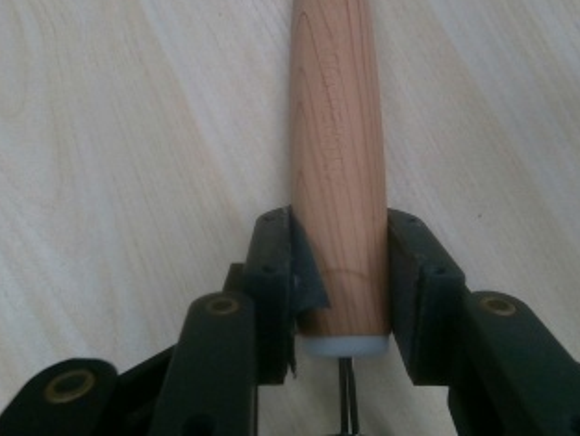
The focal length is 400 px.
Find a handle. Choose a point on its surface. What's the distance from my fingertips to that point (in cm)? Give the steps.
Where the fingertips would meet: at (329, 236), depth ≈ 11.2 cm
Handle: at (340, 167), depth ≈ 8.1 cm
Forward = object depth - fingertip depth = 8.1 - 11.2 = -3.1 cm
Right of the fingertips ≈ 0.0 cm
Down from the fingertips ≈ -1.6 cm
Total distance = √(forward² + right² + down²) = √((-3.1)² + 0.0² + (-1.6)²) = 3.5 cm
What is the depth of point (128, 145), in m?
0.119
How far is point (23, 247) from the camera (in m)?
0.114
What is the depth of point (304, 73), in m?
0.088
